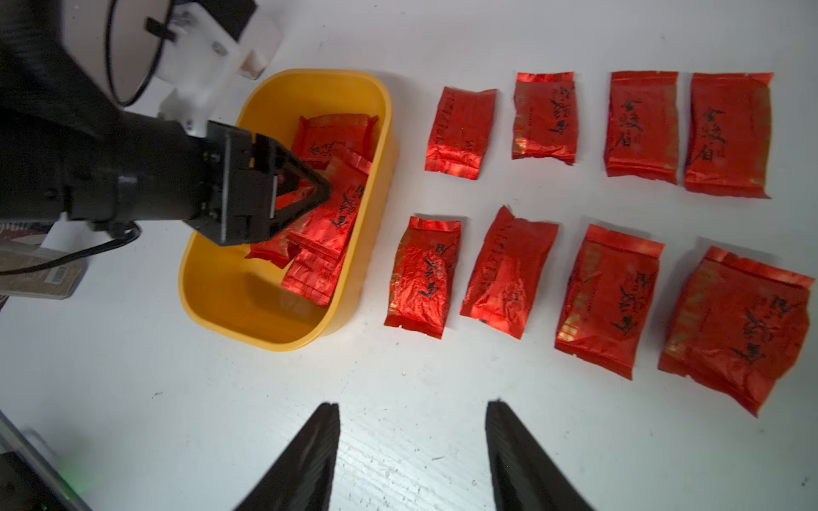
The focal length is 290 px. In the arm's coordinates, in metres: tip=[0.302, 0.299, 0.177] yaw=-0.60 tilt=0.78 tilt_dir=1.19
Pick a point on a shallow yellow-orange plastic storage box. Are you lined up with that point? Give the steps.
Shallow yellow-orange plastic storage box: at (234, 299)
Going straight down, the gripper lands at: (450, 373)
Offset right in the image ≈ -0.214 m
Offset up in the image ≈ 0.061 m
Image right, in the arm's axes = (cos(yaw), sin(yaw)) = (cos(-0.60), sin(-0.60)) = (0.825, -0.565)
Image up, in the arm's axes = (-sin(yaw), cos(yaw)) = (0.565, 0.825)
Move = offset right · image right + offset up · image up = -0.214 · (0.825, -0.565) + 0.061 · (0.565, 0.825) = (-0.142, 0.171) m
Goal = tip + move = (0.302, 0.299) + (-0.142, 0.171) = (0.160, 0.470) m
Length of the move = √((-0.142)² + 0.171²) = 0.222 m
Lined up (within 0.02 m)? 0.222 ≥ 0.02, so no
